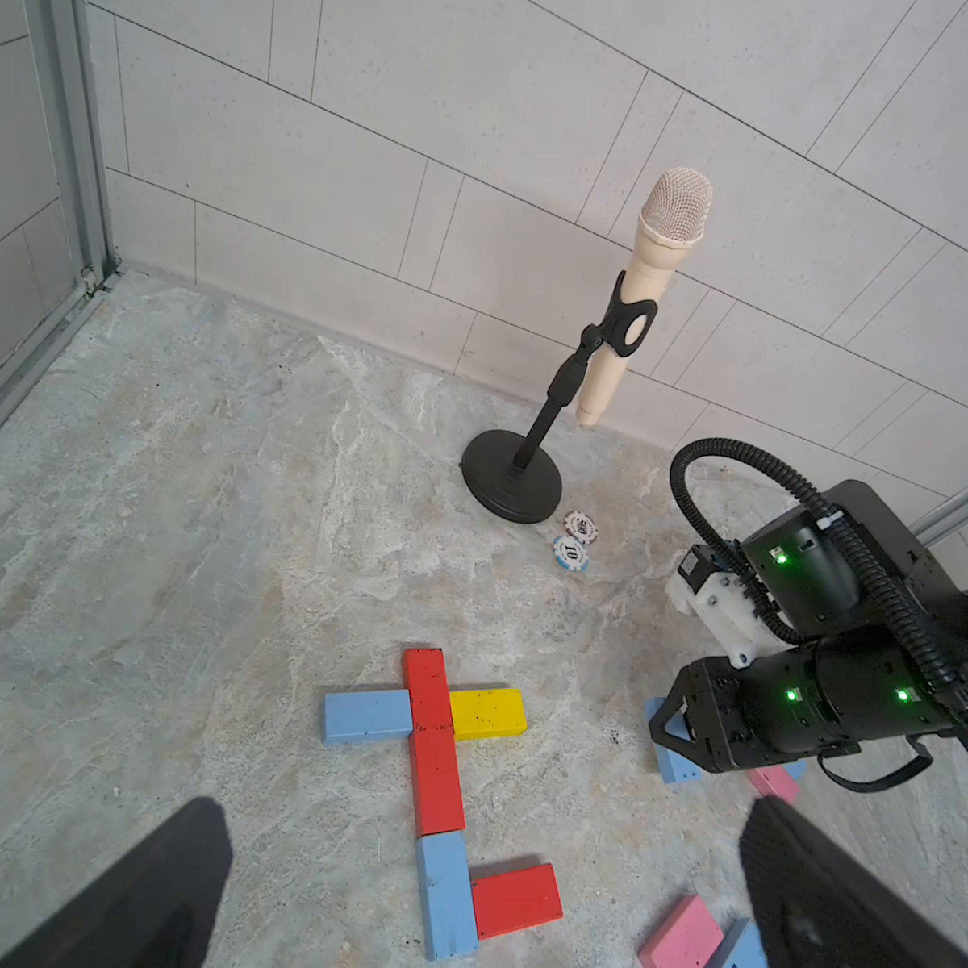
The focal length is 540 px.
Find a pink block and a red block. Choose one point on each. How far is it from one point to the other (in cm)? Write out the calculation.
Pink block: at (690, 936), depth ~ 37.0 cm
Red block: at (518, 899), depth ~ 34.1 cm
Offset in the image plane ~ 12.7 cm
Depth offset = 37.0 - 34.1 = 2.9 cm
Total distance = sqrt(offset in the image plane**2 + depth offset**2) = sqrt(12.7**2 + 2.9**2) = 13.0 cm
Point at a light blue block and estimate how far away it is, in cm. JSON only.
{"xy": [679, 768], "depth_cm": 43.9}
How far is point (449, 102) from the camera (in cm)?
49.1
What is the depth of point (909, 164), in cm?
51.3
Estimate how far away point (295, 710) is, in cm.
36.9
